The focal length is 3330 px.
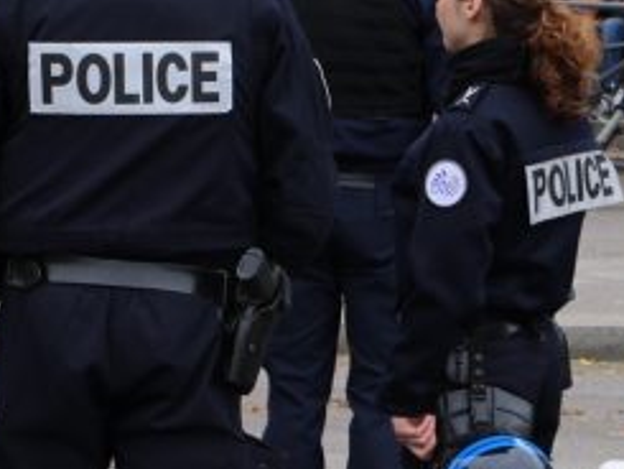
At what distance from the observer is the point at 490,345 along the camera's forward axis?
6522 mm

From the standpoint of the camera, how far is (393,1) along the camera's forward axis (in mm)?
8237

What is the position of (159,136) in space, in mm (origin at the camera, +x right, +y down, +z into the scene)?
(-259, -166, 5664)

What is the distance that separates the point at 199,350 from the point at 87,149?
392mm

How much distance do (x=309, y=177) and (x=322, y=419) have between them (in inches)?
105

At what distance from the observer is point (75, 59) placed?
5654mm

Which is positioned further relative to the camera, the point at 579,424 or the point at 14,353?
the point at 579,424

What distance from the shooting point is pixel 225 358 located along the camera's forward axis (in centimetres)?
576

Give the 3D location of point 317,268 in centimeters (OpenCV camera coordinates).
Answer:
(1, 9, 825)

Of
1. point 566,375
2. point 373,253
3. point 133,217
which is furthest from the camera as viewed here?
point 373,253

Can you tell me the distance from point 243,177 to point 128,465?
1.75 feet

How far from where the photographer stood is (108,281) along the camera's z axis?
5700mm

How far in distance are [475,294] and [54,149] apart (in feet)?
3.46

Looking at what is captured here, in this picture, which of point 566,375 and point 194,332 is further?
point 566,375

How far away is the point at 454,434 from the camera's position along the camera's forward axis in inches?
257

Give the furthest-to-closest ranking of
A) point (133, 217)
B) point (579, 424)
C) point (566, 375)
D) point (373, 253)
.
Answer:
point (579, 424), point (373, 253), point (566, 375), point (133, 217)

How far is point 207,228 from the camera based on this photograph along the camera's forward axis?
5712 mm

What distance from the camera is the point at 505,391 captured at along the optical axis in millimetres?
6522

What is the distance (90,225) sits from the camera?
5.66 meters

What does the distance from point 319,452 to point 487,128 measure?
215 cm

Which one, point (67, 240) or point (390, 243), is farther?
point (390, 243)

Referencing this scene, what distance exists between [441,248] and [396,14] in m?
1.95

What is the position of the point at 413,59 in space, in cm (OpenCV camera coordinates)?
(25, -44, 830)
